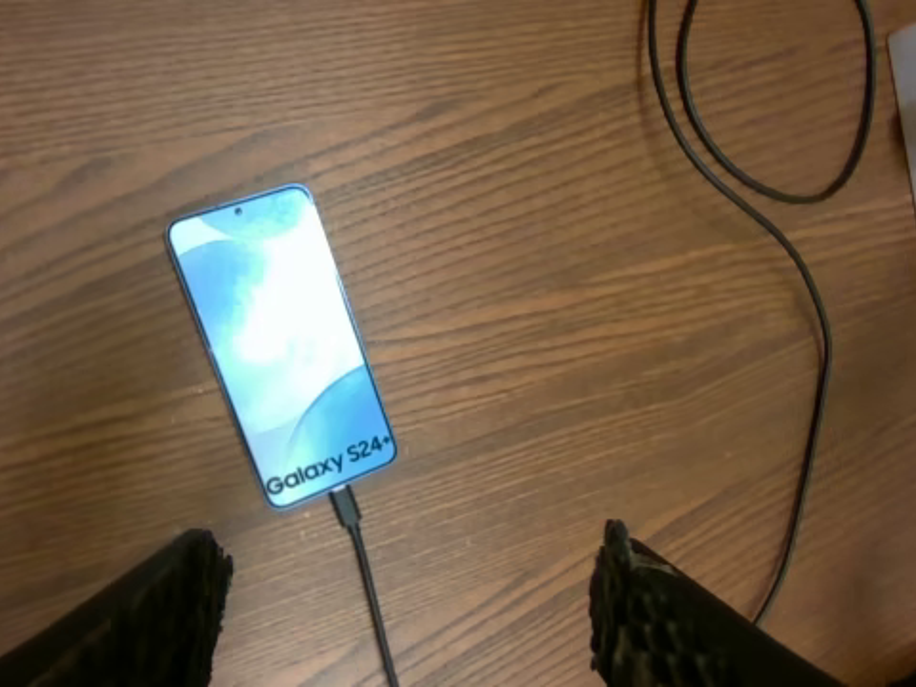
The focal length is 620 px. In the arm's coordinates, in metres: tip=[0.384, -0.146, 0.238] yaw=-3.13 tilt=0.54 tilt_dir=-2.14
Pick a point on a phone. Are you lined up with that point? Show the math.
Phone: at (249, 247)
Where the gripper would land: (272, 402)
Error right in the image ≈ -0.012 m
Error up in the image ≈ 0.079 m
Image right, in the arm's axes = (cos(yaw), sin(yaw)) = (cos(-3.13), sin(-3.13)) = (-1.000, -0.012)
Image up, in the arm's axes = (-sin(yaw), cos(yaw)) = (0.012, -1.000)
Move = error right × image right + error up × image up = -0.012 × (-1.000, -0.012) + 0.079 × (0.012, -1.000) = (0.013, -0.079) m
Goal = tip + move = (0.384, -0.146) + (0.013, -0.079) = (0.397, -0.225) m
Distance to move = √(0.013² + (-0.079)²) = 0.080 m
Lined up (within 0.02 m)? 0.080 ≥ 0.02, so no
